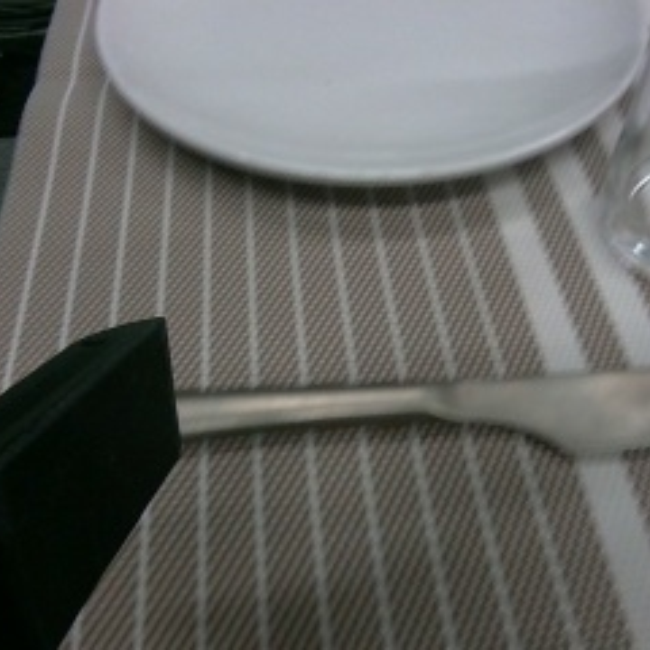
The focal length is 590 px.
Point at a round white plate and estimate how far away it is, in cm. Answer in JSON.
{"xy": [334, 90], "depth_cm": 21.2}
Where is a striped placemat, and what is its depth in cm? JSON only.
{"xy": [426, 534], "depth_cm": 13.3}
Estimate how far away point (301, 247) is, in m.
0.17
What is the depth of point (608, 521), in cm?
13.5
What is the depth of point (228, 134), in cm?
18.5
